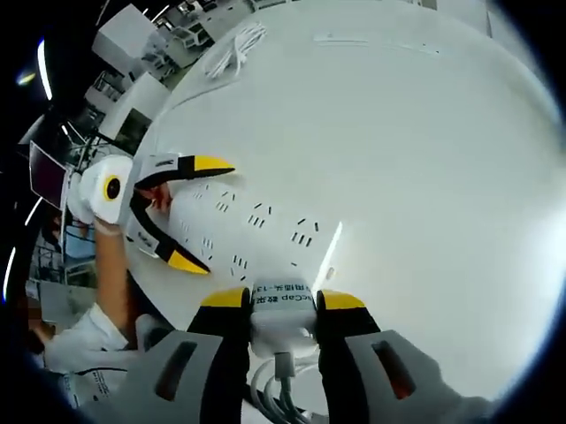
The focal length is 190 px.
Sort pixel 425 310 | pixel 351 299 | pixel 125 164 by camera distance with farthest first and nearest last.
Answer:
pixel 125 164 → pixel 425 310 → pixel 351 299

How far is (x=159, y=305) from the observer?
8.99 inches

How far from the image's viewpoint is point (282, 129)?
0.725 feet

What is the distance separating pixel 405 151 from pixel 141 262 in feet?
1.444

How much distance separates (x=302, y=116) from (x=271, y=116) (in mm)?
45

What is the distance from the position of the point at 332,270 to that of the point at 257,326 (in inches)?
3.99

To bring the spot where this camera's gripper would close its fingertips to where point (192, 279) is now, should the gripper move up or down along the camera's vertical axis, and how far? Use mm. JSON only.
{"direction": "down", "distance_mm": 36}

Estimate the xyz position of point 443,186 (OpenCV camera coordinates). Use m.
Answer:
(0.162, -0.023, 0.137)

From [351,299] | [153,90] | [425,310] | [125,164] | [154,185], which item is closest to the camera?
[351,299]

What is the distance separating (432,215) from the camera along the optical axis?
13.7 centimetres

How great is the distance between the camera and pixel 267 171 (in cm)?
21.2

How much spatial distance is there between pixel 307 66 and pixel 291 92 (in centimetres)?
7.2

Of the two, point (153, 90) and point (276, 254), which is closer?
point (276, 254)

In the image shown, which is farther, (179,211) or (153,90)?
(153,90)

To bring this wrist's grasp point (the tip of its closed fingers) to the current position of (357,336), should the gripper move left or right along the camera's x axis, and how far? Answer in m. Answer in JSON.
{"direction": "right", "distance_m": 0.018}

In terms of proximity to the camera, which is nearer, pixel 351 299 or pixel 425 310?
pixel 351 299

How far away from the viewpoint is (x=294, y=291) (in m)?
0.098

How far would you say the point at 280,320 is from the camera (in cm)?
7.7

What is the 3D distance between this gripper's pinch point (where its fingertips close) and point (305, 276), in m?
0.010

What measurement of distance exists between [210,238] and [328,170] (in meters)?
0.139

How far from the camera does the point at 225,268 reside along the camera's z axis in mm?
169

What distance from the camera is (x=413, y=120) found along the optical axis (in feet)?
0.533

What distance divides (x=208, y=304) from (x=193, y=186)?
17.0cm

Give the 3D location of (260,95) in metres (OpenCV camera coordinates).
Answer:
(-0.037, -0.182, 0.257)

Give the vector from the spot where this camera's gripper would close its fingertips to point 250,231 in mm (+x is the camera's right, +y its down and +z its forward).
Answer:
(-40, -36, 35)

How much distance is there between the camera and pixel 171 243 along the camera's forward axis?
0.184m

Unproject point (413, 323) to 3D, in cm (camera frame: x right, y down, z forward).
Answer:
(12.0, 10.5, 11.7)
